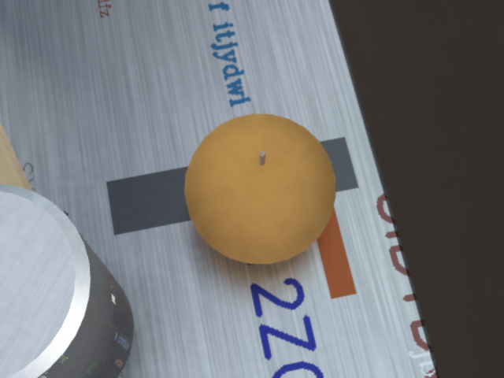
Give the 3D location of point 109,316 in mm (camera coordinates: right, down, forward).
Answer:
(-55, 49, 274)

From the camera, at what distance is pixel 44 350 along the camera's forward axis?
22.8 cm

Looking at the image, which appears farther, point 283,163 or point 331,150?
point 331,150

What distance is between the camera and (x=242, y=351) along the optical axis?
33.7cm

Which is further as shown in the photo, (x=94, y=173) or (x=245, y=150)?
(x=94, y=173)

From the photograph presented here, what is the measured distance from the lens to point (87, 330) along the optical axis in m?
0.246

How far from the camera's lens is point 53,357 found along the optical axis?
0.230m

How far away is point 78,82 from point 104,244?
93mm

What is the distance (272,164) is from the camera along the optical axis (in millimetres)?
300

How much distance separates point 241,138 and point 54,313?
0.114 meters

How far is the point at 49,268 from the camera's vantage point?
0.237 metres

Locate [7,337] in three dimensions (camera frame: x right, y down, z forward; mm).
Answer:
(-79, 48, 229)

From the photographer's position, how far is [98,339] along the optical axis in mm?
265

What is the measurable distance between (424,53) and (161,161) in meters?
0.389

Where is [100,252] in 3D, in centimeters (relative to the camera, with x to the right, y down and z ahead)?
(-7.5, 3.1, 35.3)

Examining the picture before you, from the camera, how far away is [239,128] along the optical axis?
1.022 ft

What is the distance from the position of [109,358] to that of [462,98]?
1.372ft

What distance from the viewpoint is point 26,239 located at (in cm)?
24.0

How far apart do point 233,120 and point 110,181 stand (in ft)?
0.271

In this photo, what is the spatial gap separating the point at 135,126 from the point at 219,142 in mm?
82
